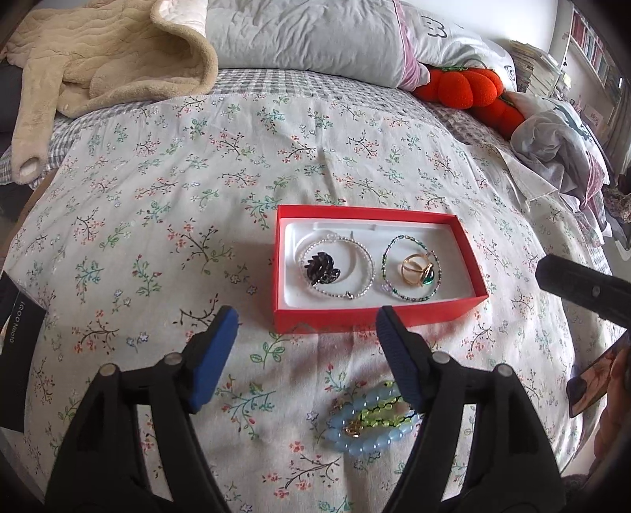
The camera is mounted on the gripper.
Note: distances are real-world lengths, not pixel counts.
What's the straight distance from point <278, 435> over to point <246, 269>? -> Estimated: 5.8 inches.
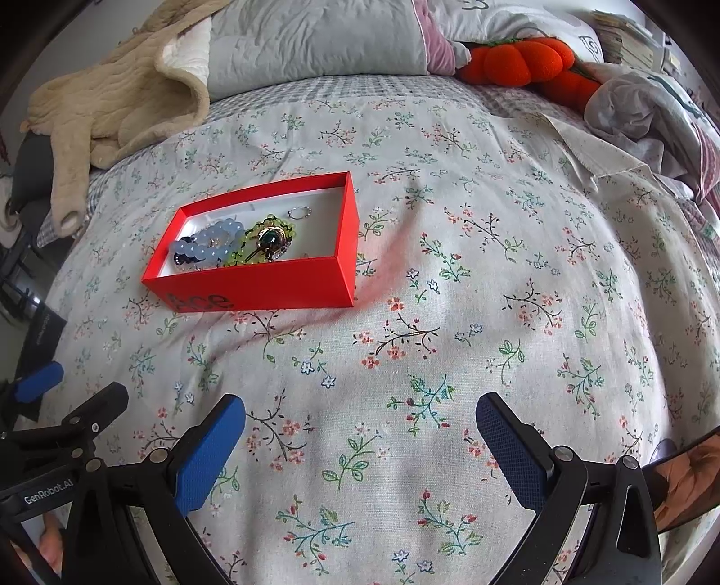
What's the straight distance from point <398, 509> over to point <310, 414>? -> Estimated: 3.3 inches.
